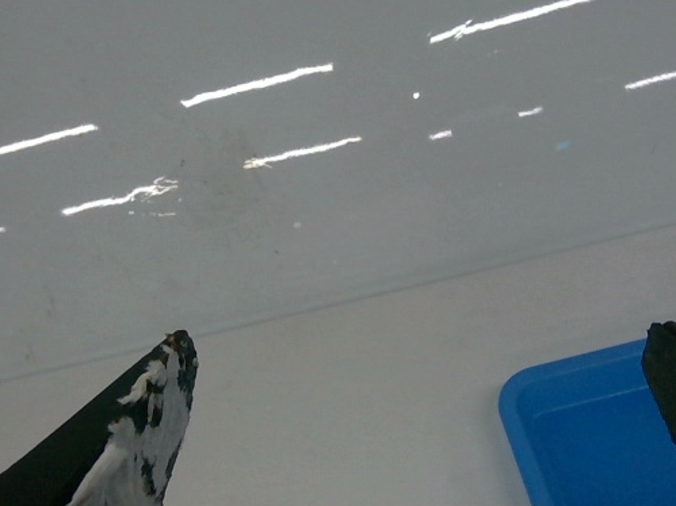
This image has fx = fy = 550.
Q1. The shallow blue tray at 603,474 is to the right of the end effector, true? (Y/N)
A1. Y

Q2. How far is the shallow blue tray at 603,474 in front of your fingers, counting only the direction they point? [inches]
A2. About 6.4 in along the axis.

